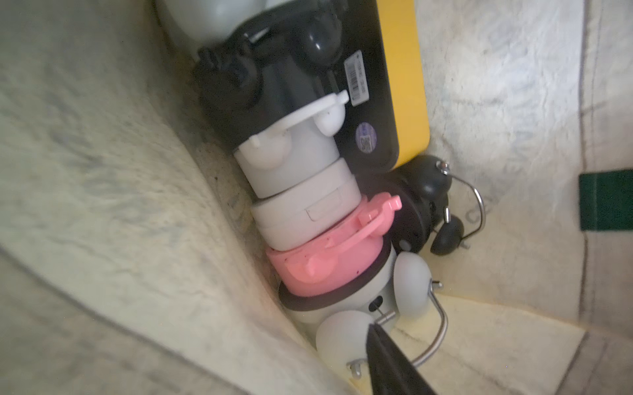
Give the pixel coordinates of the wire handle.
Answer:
(444, 321)

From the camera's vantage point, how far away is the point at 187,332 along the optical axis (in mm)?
83

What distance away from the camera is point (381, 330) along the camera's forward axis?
8.7cm

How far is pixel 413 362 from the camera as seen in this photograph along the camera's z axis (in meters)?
0.074

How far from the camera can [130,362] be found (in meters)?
0.068

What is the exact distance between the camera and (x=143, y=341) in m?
0.073

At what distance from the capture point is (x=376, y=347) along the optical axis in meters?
0.084

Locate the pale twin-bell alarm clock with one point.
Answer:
(373, 308)

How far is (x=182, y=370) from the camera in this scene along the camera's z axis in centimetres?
7.7
